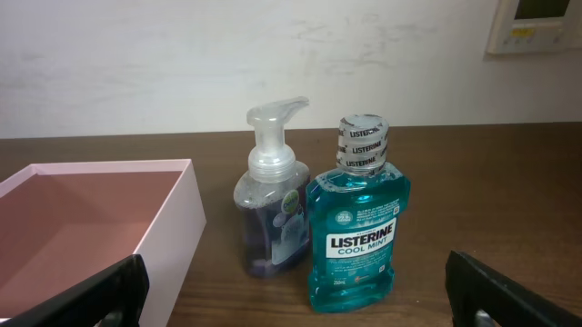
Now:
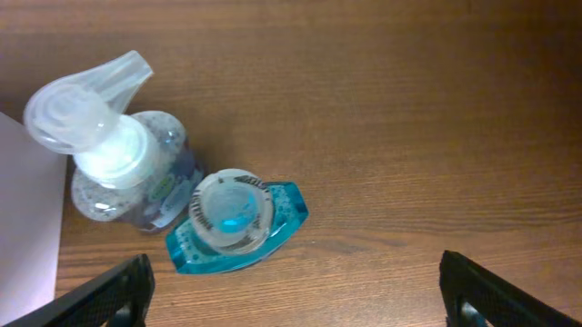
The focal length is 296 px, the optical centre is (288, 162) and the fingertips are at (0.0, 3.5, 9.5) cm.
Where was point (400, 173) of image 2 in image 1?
[498, 252]
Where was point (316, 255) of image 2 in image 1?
[423, 314]
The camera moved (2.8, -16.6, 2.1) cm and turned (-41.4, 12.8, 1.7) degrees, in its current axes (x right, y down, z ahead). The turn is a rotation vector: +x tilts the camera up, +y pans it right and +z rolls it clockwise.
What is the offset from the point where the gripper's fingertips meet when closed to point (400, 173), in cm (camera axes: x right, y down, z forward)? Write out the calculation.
Same point in image 1: (498, 252)
Lens distortion: small
With the camera's turn undone = (498, 252) rotated by (41.4, -12.8, -1.7) degrees = (417, 24)
Parallax in y = 24 − 173 = -149 px
Pixels from centre = 24 − 162 = -138 px
Depth = (focal length × move down − pixels from centre × move ahead) ÷ parallax = (296 × (-16.6) − (-138) × 2.1) ÷ (-149) = (-4913.6 − (-289.8)) ÷ (-149) = -4623.8 ÷ (-149) = 31.0 cm
Right of the camera = (x − centre x) × depth ÷ focal length = (400 − 288) × 31.0 ÷ 296 = 11.7 cm
Down from the camera = (y − centre y) × depth ÷ focal length = (173 − 162) × 31.0 ÷ 296 = 1.2 cm
From the fingertips = (right, down, depth) − fingertips = (11.7, 1.2, 31.0) − (0.0, 3.5, 9.5) = (11.7, -2.3, 21.5) cm
Would the fingertips close on that exact spot? no
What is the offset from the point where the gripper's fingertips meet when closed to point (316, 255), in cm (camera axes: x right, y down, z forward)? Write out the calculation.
Same point in image 1: (423, 314)
Lens distortion: small
With the camera's turn undone = (423, 314) rotated by (41.4, -12.8, -1.7) degrees = (341, 81)
Parallax in y = 81 − 255 = -174 px
Pixels from centre = 81 − 162 = -81 px
Depth = (focal length × move down − pixels from centre × move ahead) ÷ parallax = (296 × (-16.6) − (-81) × 2.1) ÷ (-174) = (-4913.6 − (-170.1)) ÷ (-174) = -4743.5 ÷ (-174) = 27.3 cm
Right of the camera = (x − centre x) × depth ÷ focal length = (316 − 288) × 27.3 ÷ 296 = 2.6 cm
Down from the camera = (y − centre y) × depth ÷ focal length = (255 − 162) × 27.3 ÷ 296 = 8.6 cm
From the fingertips = (right, down, depth) − fingertips = (2.6, 8.6, 27.3) − (0.0, 3.5, 9.5) = (2.6, 5.1, 17.8) cm
Would the fingertips close on that exact spot? no
